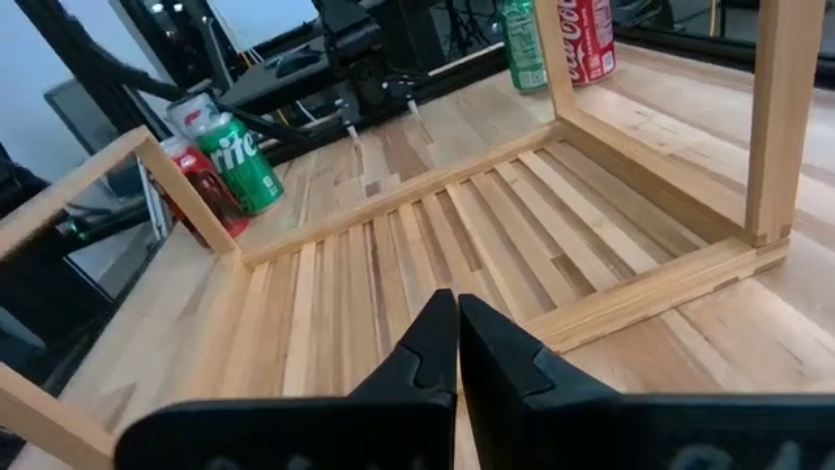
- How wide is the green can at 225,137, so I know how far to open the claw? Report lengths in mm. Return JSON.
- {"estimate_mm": 56}
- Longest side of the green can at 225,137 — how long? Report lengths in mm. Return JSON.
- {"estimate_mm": 122}
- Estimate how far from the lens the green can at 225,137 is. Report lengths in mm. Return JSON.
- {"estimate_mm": 509}
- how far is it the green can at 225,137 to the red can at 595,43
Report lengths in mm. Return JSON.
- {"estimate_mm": 454}
